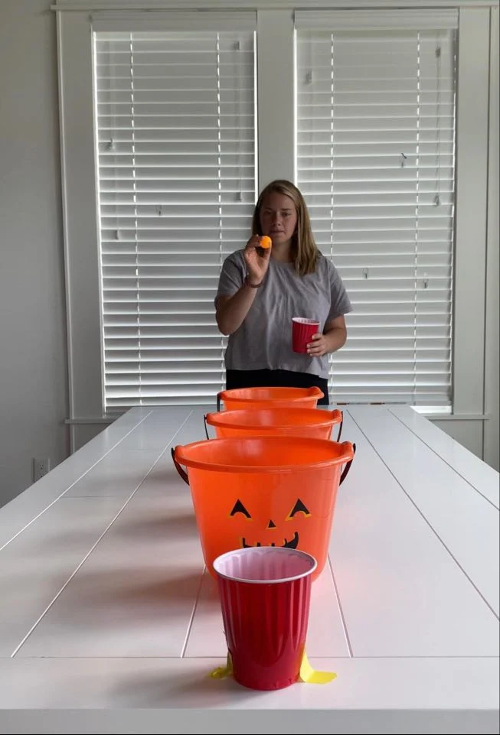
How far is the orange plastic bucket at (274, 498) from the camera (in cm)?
63.9
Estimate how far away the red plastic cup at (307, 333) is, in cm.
178.1
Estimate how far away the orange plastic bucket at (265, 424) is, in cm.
91.9
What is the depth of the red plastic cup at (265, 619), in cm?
50.4
